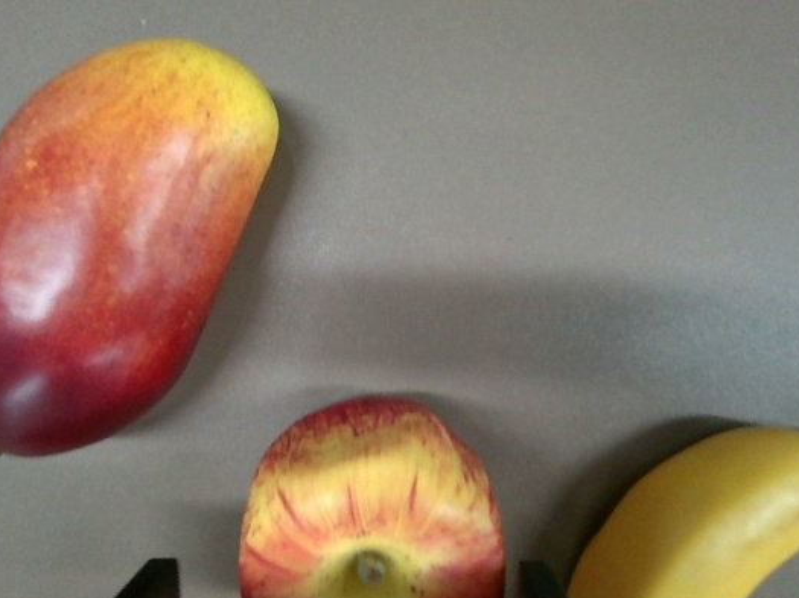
If this photo were flipped left to right, which half would the mango at (85, 244) appear in, right or left?

Right.

A point one quarter of the way from the apple at (370, 569) toward the mango at (85, 244) lies on which side of the apple at (370, 569), right or left?

Left.

If the apple at (370, 569) tows the banana at (716, 540) behind it, which way is the pair heading in the image, right or left?

Left.

